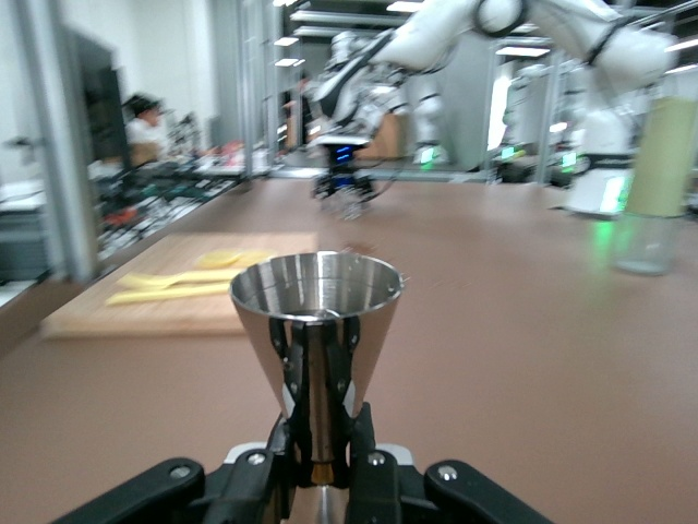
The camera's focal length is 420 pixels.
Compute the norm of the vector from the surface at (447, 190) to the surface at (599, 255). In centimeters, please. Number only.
80.8
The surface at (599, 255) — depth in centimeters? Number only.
67.8
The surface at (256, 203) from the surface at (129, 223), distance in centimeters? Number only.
36.3
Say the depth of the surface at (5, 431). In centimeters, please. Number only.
25.4
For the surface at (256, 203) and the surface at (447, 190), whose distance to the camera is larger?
surface at (447, 190)
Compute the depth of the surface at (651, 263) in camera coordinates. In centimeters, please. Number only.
57.5
